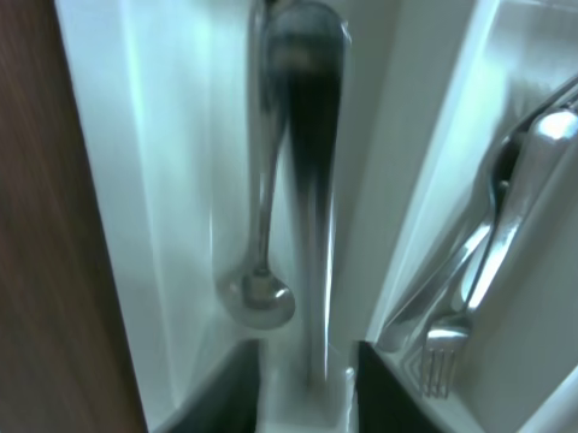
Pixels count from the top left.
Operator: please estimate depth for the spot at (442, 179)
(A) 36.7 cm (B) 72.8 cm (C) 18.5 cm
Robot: C
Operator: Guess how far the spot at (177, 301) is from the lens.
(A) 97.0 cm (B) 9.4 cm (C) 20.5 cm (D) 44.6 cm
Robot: C
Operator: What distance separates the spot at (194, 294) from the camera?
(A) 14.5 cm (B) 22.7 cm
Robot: B
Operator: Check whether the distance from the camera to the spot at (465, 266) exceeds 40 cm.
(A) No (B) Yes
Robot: A
